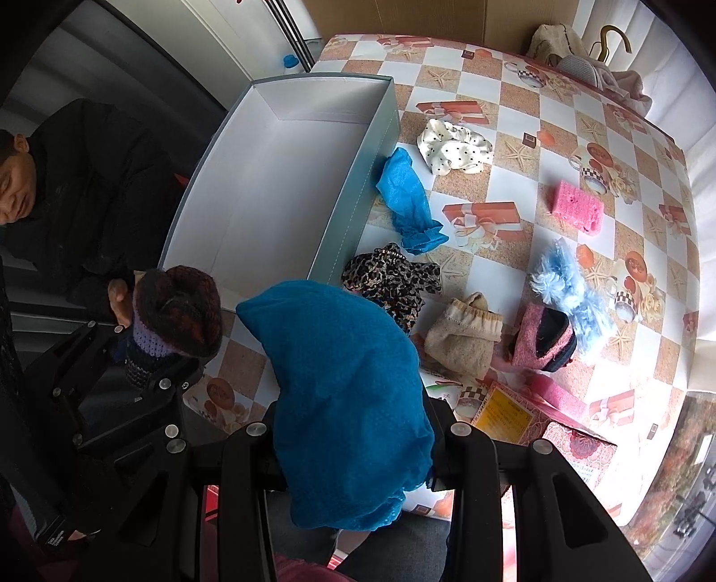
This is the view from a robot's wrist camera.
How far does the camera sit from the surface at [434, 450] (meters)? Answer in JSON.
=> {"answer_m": 0.07}
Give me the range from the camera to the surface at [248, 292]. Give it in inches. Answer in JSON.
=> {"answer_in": 14}
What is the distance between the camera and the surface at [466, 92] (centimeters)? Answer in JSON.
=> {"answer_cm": 30}
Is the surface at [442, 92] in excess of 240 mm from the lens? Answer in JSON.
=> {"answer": true}
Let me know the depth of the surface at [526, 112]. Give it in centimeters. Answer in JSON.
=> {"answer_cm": 28}
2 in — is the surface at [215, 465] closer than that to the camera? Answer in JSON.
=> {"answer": false}
